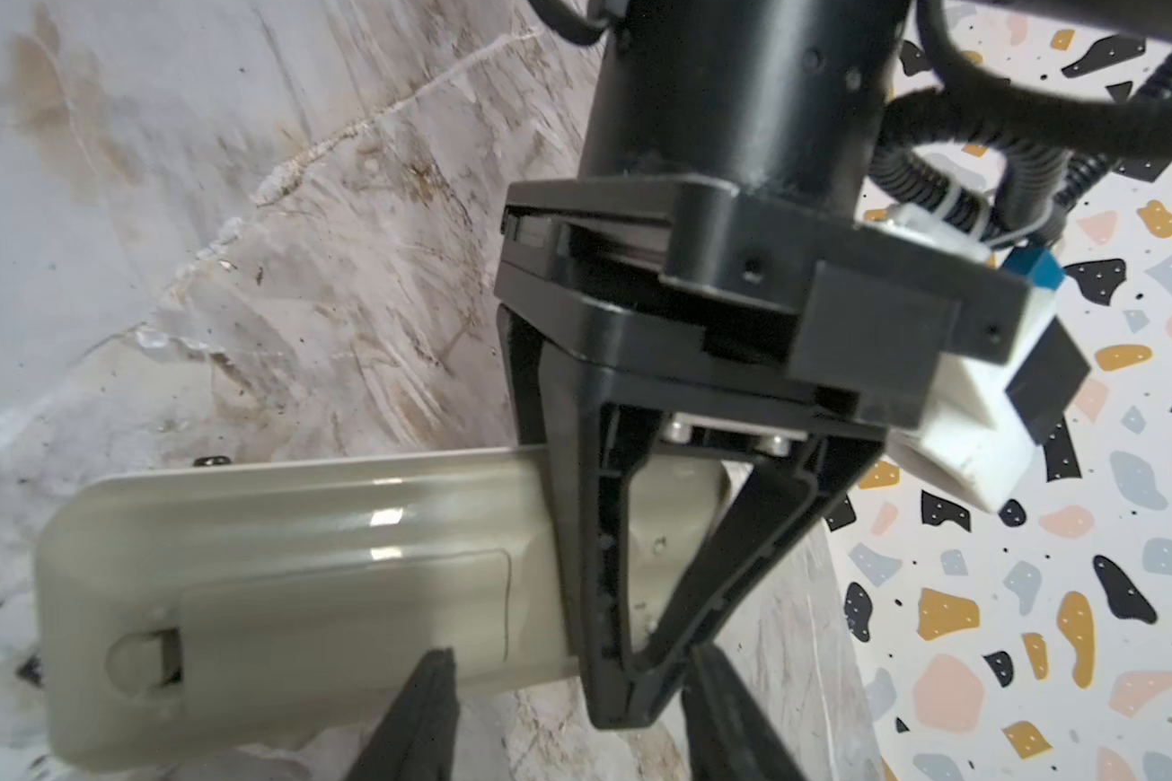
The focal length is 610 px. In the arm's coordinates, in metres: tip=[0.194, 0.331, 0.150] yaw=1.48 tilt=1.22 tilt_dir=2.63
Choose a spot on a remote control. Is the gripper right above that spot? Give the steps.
Remote control: pixel (303, 575)
Going straight down, the gripper lands at: (206, 709)
Gap right in the image ≈ -0.029 m, after correcting for the viewing angle (in raw pixels, the point is right of the landing spot)
Gap up in the image ≈ 0.015 m
Image right, in the arm's axes = (cos(yaw), sin(yaw)) = (cos(1.48), sin(1.48)) = (0.091, 0.996)
Image up, in the arm's axes = (-sin(yaw), cos(yaw)) = (-0.996, 0.091)
Move = gap right × image right + gap up × image up = -0.029 × (0.091, 0.996) + 0.015 × (-0.996, 0.091) = (-0.018, -0.028) m
New position = tip + move = (0.194, 0.331) + (-0.018, -0.028) = (0.176, 0.303) m
Distance to move = √((-0.018)² + (-0.028)²) = 0.033 m
Lined up (within 0.02 m)? 0.033 ≥ 0.02, so no
